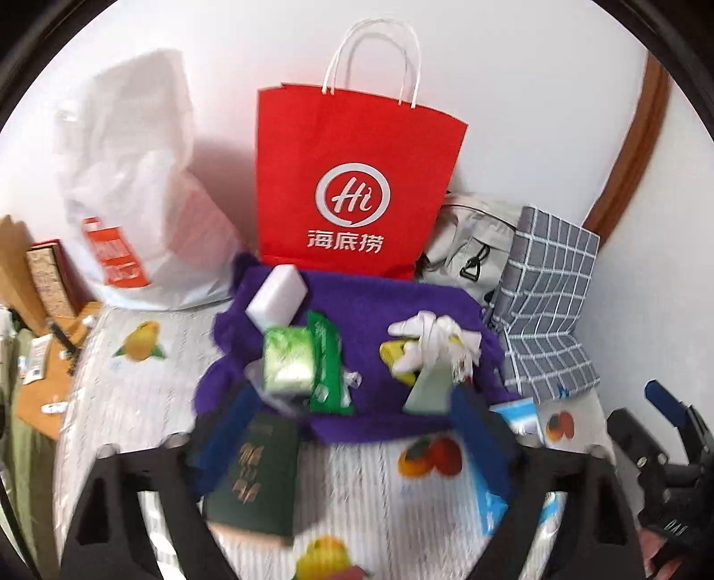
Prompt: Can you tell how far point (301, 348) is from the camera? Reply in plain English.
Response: Around 29.9 cm.

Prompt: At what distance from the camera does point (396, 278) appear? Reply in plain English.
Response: About 40.2 cm.

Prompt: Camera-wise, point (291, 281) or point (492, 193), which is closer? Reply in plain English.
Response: It looks like point (291, 281) is nearer.

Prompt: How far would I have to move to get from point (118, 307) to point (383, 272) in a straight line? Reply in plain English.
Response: Estimated: 41.2 cm.

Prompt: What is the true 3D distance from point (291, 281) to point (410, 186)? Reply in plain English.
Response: 18.3 cm

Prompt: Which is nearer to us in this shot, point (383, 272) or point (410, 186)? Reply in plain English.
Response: Point (410, 186) is closest.

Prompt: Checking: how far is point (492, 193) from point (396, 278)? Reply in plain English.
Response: That's roughly 25.7 cm.

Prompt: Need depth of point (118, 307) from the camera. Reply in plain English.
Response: Roughly 30.4 cm from the viewpoint.

